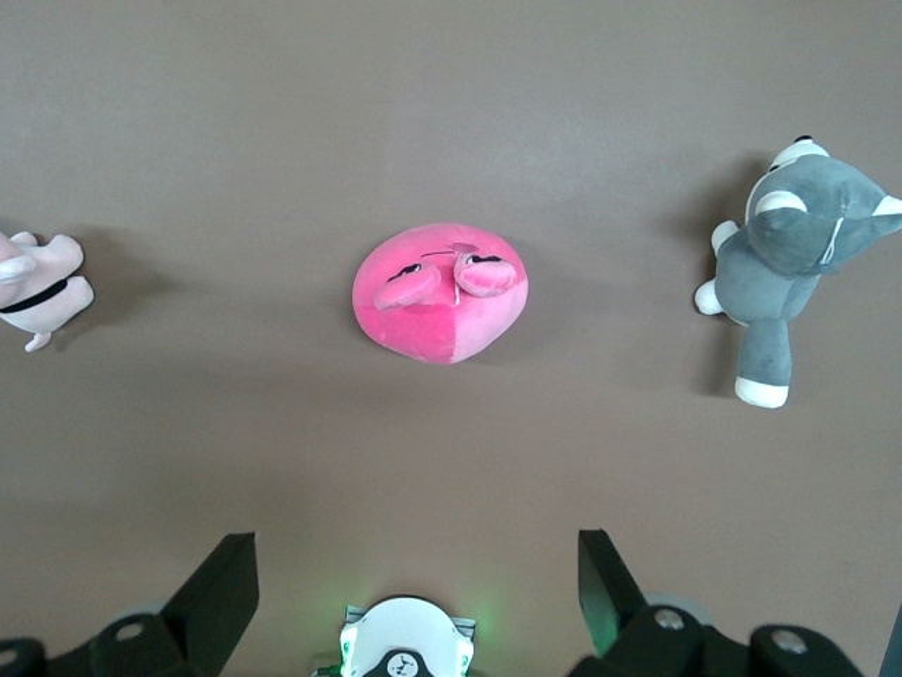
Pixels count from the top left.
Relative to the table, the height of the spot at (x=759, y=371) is 94 millimetres.
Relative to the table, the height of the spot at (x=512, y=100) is 0 millimetres.
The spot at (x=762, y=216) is 130 millimetres above the table.
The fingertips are 522 millimetres off the table.
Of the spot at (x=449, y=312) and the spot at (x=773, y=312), the spot at (x=773, y=312) is lower.
